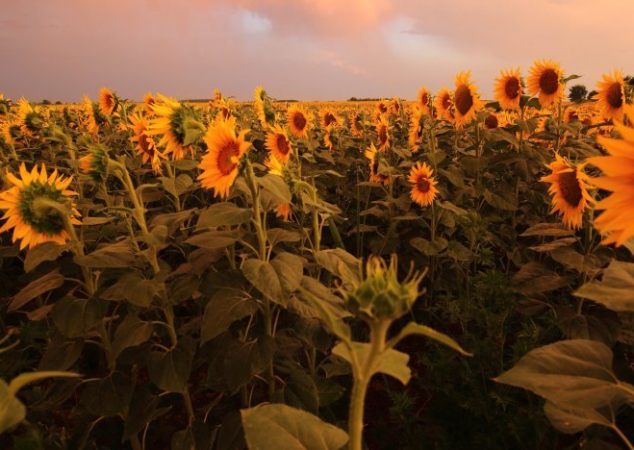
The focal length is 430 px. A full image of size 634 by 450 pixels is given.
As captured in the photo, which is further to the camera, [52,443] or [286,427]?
[52,443]

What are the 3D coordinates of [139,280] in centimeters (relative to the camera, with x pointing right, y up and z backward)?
(-83, -26, -207)

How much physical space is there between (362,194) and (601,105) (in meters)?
2.87

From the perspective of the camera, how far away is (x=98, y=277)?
2.43 metres

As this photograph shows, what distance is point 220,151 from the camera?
239 centimetres

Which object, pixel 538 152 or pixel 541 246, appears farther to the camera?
pixel 538 152

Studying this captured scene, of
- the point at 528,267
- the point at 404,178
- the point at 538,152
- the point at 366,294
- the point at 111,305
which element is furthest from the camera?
the point at 404,178

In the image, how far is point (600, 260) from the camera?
2.25 m

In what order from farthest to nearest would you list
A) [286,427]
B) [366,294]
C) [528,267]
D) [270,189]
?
1. [528,267]
2. [270,189]
3. [286,427]
4. [366,294]

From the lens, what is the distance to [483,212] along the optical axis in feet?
14.6

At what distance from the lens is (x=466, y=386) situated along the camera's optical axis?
273 cm

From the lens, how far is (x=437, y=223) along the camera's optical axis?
407cm

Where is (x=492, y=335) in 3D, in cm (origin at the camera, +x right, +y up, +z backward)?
(106, -67, -257)

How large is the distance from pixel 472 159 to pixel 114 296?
334 cm

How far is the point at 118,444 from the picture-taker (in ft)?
8.40

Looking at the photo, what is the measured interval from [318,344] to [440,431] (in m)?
1.00

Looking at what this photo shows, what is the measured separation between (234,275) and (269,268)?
0.37 meters

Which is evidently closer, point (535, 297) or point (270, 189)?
point (270, 189)

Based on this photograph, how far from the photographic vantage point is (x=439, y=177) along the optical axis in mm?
4712

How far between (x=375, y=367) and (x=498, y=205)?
3.24 metres

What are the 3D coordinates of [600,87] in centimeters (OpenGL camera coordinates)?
(304, 148, -439)

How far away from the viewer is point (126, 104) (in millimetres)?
5614

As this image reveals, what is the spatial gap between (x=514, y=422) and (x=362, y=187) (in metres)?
3.78
